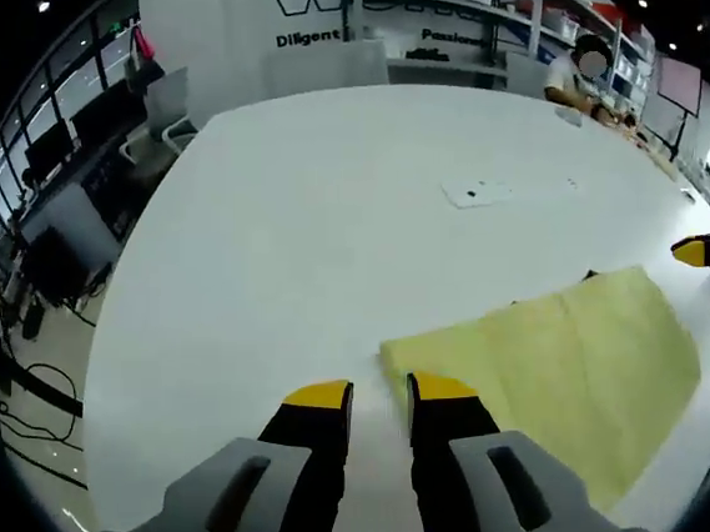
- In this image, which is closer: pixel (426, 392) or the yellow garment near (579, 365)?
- Pixel (426, 392)
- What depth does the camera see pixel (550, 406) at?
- 5.4 inches
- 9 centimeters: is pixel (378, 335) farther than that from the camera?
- Yes
